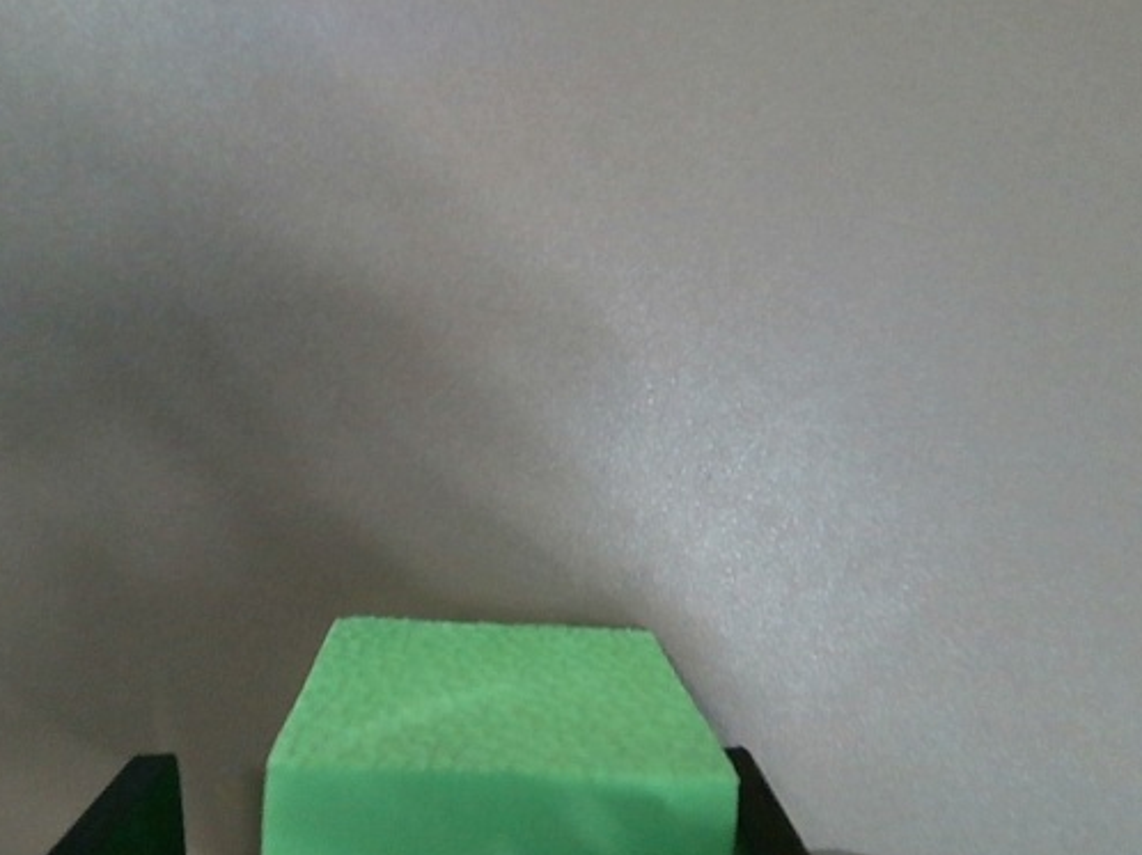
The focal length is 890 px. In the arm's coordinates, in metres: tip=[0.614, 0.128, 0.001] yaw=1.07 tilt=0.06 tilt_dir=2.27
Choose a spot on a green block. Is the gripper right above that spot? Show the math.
Green block: at (494, 817)
Where the gripper would land: (444, 762)
Gap right in the image ≈ 0.008 m
Gap up in the image ≈ 0.016 m, after correcting for the viewing angle (in raw pixels, the point is below the landing spot)
Image right, in the arm's axes = (cos(yaw), sin(yaw)) = (cos(1.07), sin(1.07)) = (0.480, 0.877)
Image up, in the arm's axes = (-sin(yaw), cos(yaw)) = (-0.877, 0.480)
Move = gap right · image right + gap up · image up = 0.008 · (0.480, 0.877) + 0.016 · (-0.877, 0.480) = (-0.010, 0.015) m
Target = tip + move = (0.614, 0.128) + (-0.010, 0.015) = (0.604, 0.143) m
Length of the move = √((-0.010)² + 0.015²) = 0.018 m
Lined up (within 0.02 m)? 0.018 < 0.02, so yes
